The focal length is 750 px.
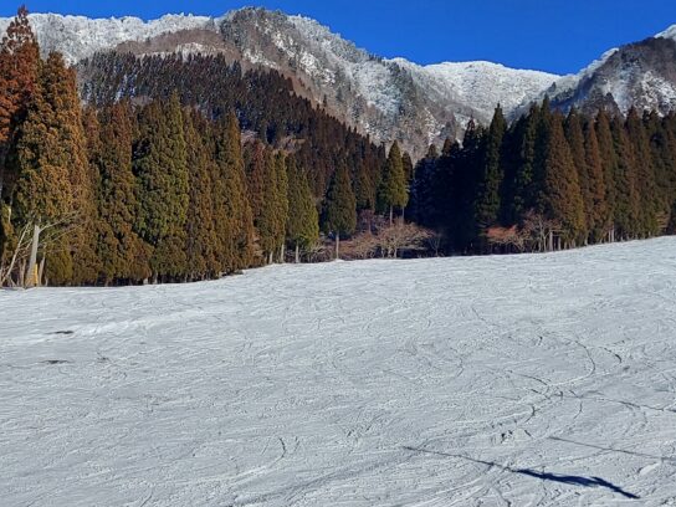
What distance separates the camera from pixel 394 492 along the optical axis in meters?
6.57

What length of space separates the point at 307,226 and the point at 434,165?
59.9 feet

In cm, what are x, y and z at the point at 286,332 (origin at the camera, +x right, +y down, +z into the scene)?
(-112, 162, 1592)

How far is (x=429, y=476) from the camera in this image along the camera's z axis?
700cm

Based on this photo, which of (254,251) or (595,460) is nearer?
(595,460)

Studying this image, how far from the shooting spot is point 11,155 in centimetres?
2439

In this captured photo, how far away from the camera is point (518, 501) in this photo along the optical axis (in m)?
6.32

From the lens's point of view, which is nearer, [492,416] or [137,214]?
[492,416]

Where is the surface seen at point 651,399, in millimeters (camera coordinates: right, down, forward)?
(3821, 1754, 9796)

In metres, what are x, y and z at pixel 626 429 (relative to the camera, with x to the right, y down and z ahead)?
(3.04, 1.83, 8.48)

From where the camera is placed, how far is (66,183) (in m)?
24.4

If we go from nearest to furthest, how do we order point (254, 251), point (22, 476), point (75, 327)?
point (22, 476), point (75, 327), point (254, 251)

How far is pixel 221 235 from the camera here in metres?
38.4

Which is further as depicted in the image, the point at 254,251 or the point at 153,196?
the point at 254,251

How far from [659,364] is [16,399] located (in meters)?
9.37

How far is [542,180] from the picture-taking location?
4875 centimetres

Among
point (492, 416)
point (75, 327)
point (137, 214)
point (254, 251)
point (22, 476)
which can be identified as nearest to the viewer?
point (22, 476)

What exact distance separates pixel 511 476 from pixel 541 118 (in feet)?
156

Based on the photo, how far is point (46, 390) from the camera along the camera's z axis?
10.5 m

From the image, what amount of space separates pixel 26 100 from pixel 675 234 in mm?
44198

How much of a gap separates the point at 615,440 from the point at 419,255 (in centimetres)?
5121

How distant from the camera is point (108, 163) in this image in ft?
103

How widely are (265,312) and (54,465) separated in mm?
11406
